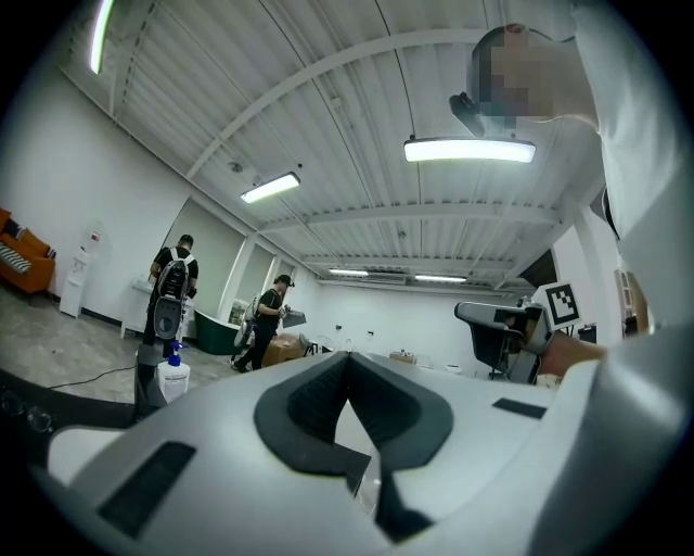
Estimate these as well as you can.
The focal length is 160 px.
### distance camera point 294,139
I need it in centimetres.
155.3 cm

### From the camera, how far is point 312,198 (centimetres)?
252.0 cm

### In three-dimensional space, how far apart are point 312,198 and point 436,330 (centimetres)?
424.6 cm

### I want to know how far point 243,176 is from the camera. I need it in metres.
2.189 m

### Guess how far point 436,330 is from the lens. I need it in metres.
3.907 m

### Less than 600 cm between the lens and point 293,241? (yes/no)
Yes

